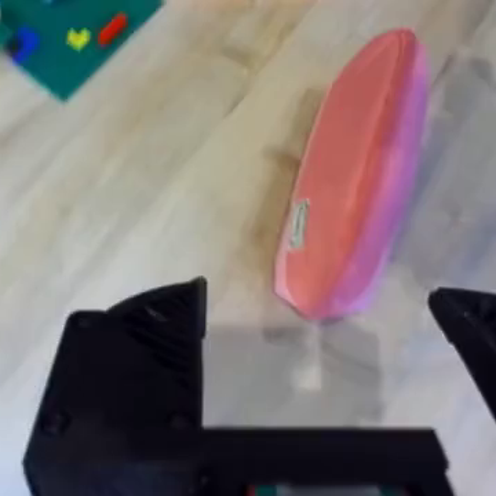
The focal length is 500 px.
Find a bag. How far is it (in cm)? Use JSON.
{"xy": [356, 174], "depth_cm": 32.4}
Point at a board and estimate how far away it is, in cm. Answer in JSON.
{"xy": [53, 33], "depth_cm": 44.5}
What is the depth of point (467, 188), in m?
0.422
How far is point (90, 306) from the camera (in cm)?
39.4
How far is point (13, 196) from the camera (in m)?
0.413
